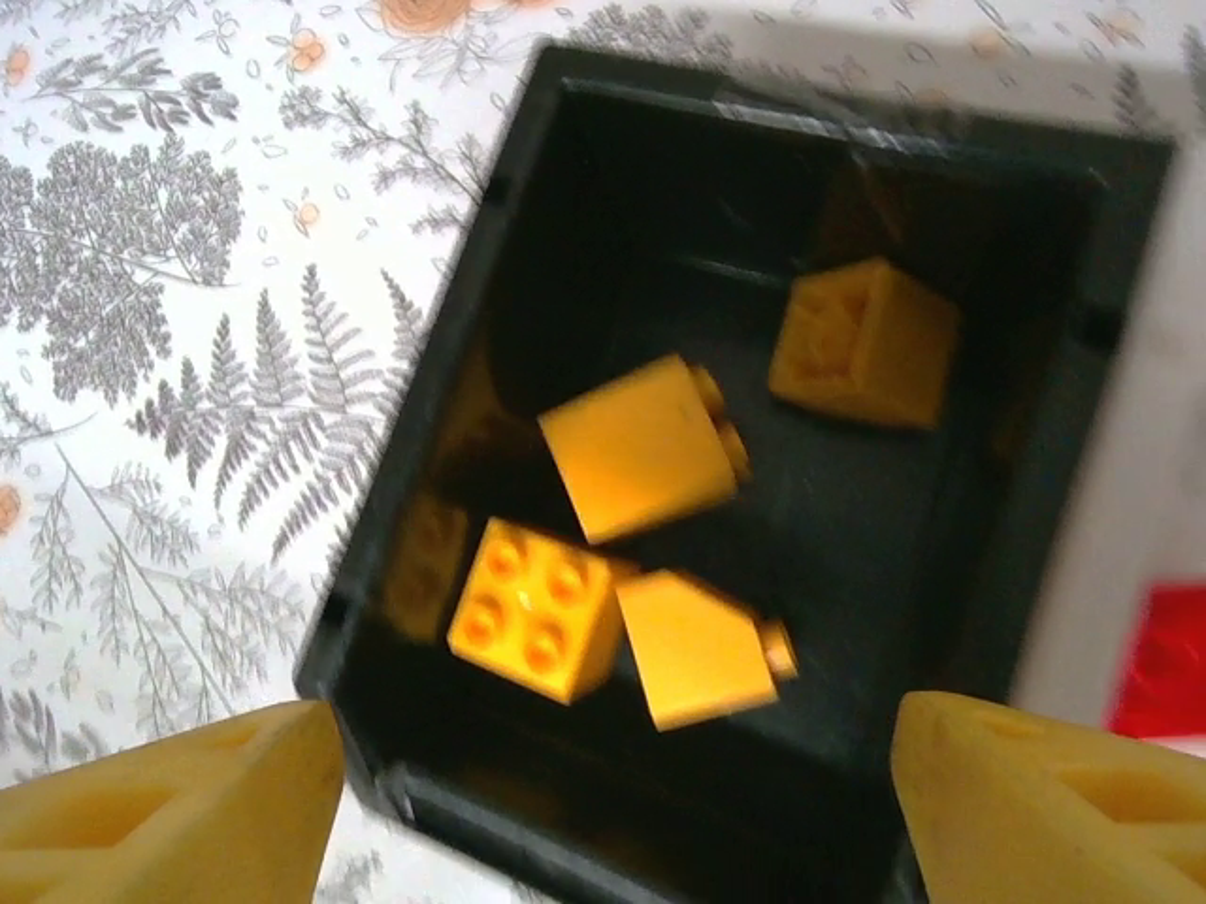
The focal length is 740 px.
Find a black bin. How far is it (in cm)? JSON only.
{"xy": [660, 198], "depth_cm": 17.9}
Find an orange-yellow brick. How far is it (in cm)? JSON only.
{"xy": [537, 613], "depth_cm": 17.0}
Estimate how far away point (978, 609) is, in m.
0.114
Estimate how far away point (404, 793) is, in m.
0.169
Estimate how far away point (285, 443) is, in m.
0.245
